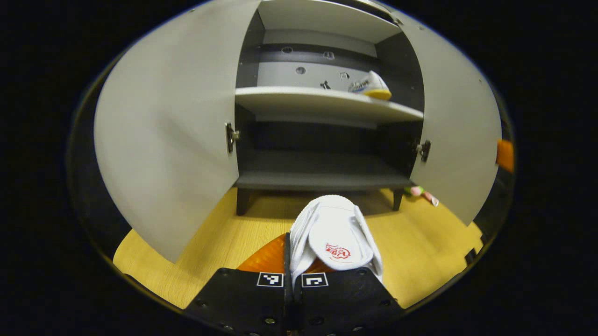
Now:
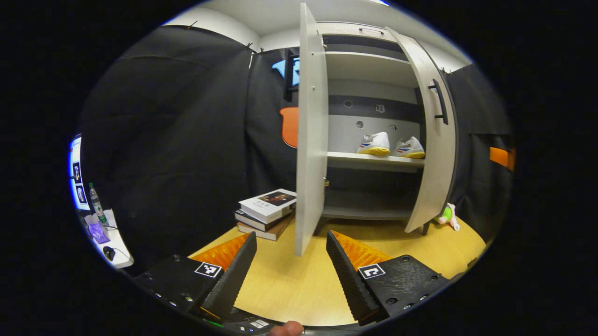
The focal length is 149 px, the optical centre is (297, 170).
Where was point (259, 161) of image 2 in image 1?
hidden
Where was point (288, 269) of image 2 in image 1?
[201, 269]
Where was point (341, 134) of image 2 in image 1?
[276, 80]
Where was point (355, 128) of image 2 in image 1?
[295, 73]
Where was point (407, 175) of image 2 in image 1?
[364, 133]
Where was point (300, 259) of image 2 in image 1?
[217, 254]
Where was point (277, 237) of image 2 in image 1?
hidden
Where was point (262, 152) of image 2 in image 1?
hidden
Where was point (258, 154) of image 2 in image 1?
hidden
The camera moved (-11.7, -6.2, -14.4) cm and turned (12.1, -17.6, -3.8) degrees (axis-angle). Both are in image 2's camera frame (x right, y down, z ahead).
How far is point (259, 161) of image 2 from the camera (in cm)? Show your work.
Match in image 1: hidden, so can't triangulate
Estimated depth: about 89.6 cm
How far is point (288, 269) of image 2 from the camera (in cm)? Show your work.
Match in image 1: (201, 269)
Lens distortion: too large to triangulate
Estimated depth: about 32.5 cm
